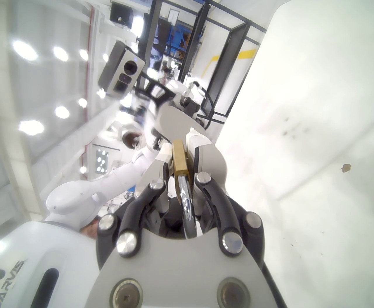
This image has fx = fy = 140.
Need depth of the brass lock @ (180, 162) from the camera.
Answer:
Looks like 11.1cm.
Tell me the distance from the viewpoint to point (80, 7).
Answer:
Maybe 313.8cm.
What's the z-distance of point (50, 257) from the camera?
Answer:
Point (50, 257) sits about 22.6cm away.
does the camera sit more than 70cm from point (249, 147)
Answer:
No.
